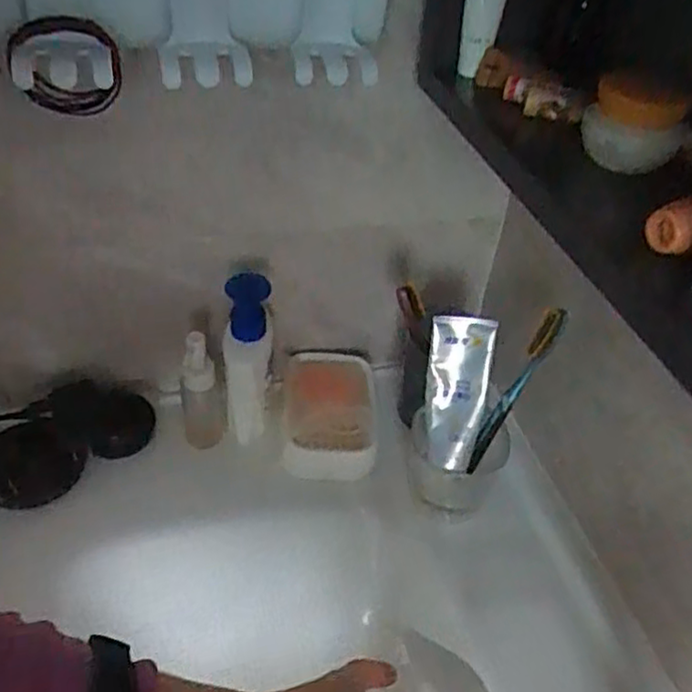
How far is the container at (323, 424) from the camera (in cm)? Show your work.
Endpoints: (328, 351), (328, 480)
Real span ≈ 12.5 cm
Span in pixels = 480 - 351 = 129 px
Focal length ≈ 680 px
Distance = focal length × real span / span in pixels = 680 × 12.5 / 129 = 65.9 cm
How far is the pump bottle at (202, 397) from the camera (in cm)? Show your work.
Endpoints: (192, 331), (208, 448)
Real span ≈ 10.5 cm
Span in pixels = √((208 - 192)² + (448 - 331)²) = 118 px
Distance = focal length × real span / span in pixels = 680 × 10.5 / 118 = 60.5 cm
